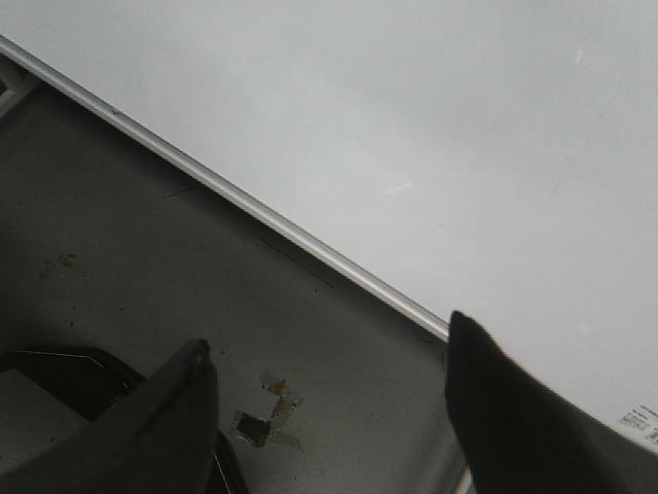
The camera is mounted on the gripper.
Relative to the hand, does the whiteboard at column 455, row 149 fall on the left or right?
Right.
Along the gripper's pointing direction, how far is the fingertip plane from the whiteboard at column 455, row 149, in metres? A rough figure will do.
0.26 m.
